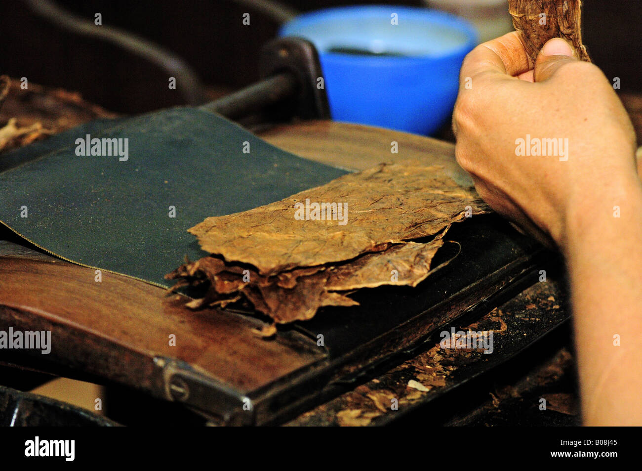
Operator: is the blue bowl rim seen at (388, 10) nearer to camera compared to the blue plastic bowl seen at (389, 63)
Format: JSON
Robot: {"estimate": false}
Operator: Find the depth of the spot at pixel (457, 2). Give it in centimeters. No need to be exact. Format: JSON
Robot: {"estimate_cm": 101}
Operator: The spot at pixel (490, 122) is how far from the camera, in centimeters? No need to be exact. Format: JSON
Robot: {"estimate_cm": 52}
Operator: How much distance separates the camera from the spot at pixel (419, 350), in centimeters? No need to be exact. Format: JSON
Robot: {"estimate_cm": 52}
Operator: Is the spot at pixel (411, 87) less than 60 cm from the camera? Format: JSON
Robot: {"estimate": false}
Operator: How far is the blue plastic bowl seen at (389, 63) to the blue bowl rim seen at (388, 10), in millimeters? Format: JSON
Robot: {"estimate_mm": 142}
